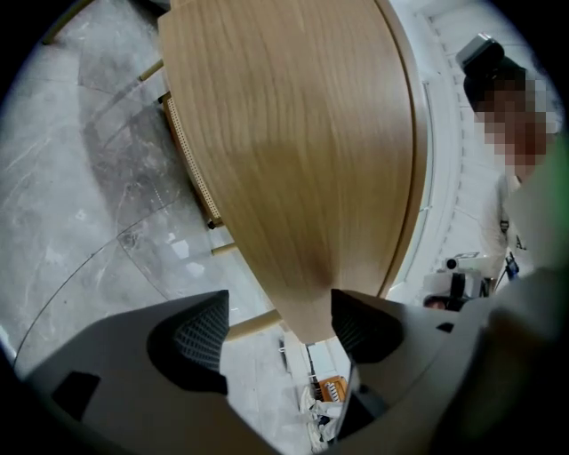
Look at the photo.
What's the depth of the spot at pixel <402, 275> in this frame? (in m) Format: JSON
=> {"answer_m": 2.001}
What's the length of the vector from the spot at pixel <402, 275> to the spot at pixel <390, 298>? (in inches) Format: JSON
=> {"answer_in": 22.0}
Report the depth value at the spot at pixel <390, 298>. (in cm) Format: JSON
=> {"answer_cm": 212.4}
